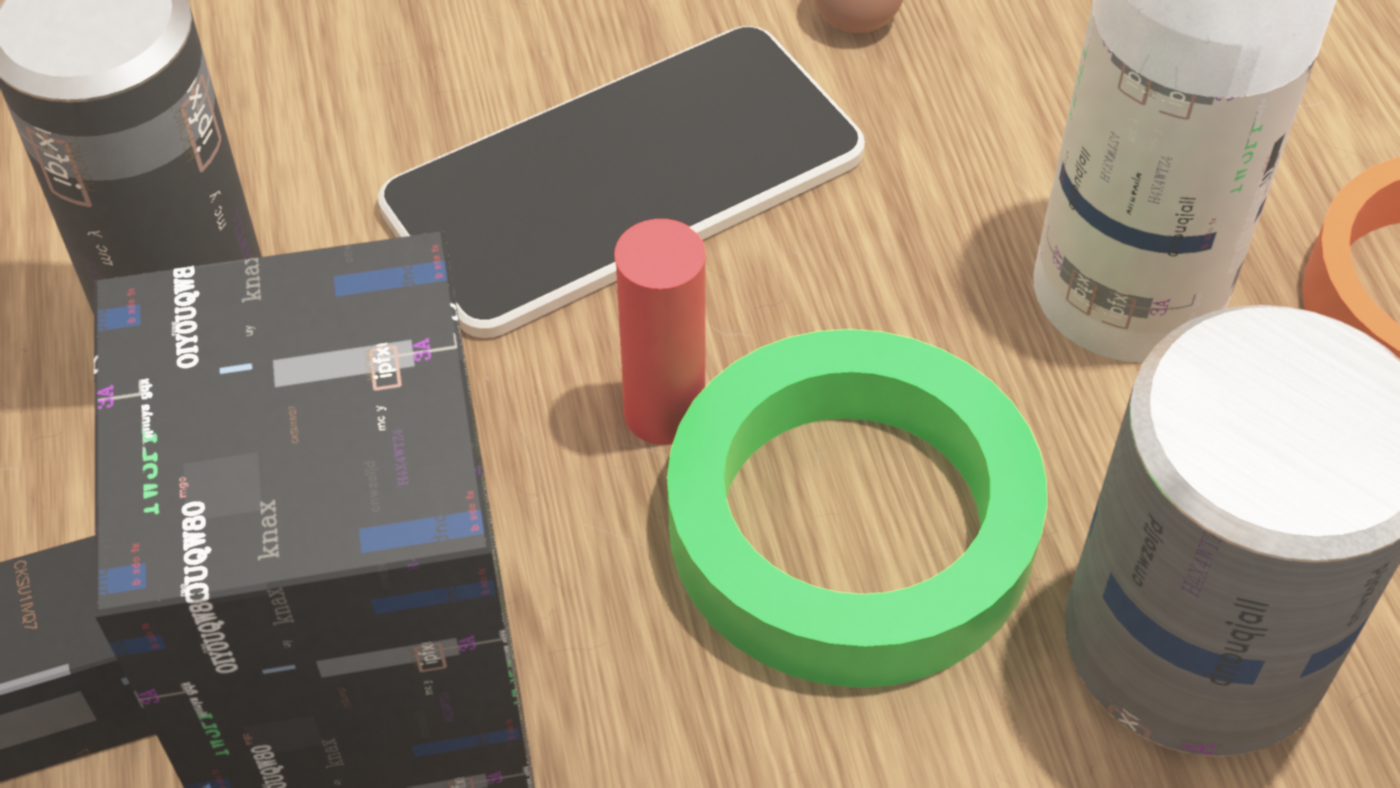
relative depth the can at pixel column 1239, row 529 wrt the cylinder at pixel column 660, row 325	-98 mm
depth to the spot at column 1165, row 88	505 mm
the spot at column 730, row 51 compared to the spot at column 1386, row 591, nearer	the spot at column 1386, row 591
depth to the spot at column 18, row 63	485 mm
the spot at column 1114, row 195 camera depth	545 mm
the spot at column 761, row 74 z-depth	660 mm
